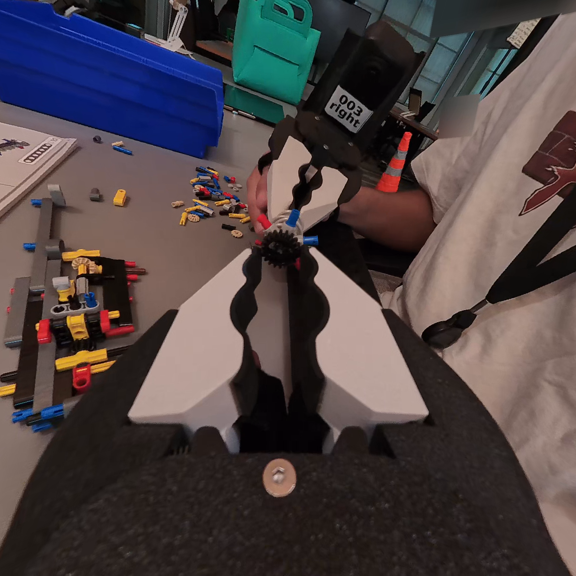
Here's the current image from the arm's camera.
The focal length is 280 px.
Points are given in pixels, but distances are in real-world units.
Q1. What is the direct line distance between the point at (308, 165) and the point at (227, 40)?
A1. 431.7 centimeters

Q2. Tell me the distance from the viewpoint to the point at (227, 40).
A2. 332.9 centimeters

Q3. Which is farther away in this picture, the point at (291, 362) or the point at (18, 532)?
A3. the point at (291, 362)

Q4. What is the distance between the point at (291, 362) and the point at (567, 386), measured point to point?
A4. 17.6 centimeters

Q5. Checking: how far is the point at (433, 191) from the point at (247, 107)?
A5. 68.6 centimeters

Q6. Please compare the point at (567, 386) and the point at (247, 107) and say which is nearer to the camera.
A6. the point at (567, 386)

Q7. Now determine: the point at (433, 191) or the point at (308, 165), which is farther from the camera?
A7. the point at (433, 191)

